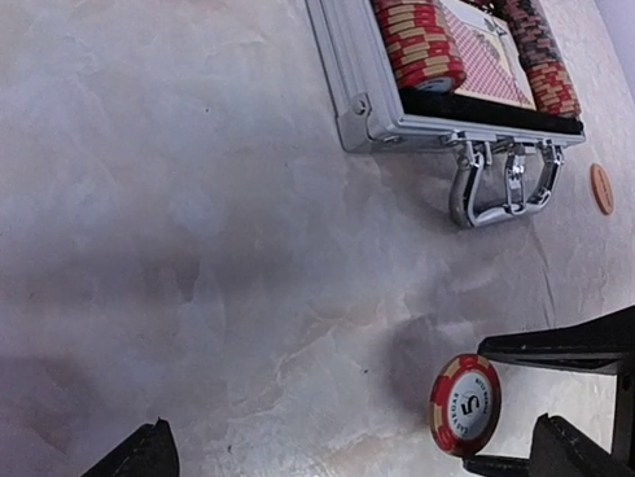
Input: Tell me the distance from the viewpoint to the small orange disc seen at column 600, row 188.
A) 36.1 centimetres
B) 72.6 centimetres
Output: A)
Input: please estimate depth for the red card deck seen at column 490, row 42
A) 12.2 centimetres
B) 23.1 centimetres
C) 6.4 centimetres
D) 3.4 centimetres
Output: B)
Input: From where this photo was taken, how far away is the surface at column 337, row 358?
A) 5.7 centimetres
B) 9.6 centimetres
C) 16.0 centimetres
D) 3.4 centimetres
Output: C)
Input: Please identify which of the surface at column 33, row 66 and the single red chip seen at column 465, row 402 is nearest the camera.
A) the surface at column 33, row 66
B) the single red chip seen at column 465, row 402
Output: A)
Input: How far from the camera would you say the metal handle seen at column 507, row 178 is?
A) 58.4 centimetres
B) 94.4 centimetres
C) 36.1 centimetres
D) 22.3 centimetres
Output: D)
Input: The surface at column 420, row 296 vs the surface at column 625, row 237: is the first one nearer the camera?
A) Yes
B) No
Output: A)
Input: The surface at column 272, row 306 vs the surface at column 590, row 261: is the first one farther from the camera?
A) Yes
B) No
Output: B)
